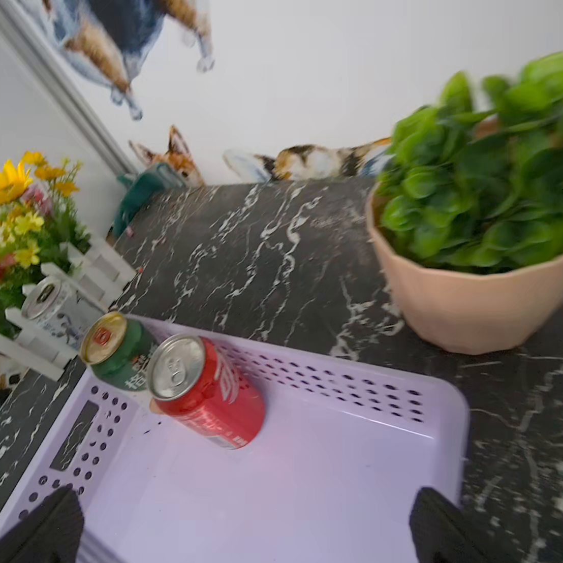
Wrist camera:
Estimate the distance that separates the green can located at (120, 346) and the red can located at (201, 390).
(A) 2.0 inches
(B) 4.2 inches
(B) 4.2 inches
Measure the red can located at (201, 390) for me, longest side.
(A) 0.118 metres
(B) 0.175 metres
(A) 0.118 metres
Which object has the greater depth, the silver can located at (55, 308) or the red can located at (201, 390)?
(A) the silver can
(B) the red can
(A) the silver can
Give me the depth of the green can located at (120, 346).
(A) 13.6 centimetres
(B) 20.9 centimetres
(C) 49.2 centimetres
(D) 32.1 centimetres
(D) 32.1 centimetres
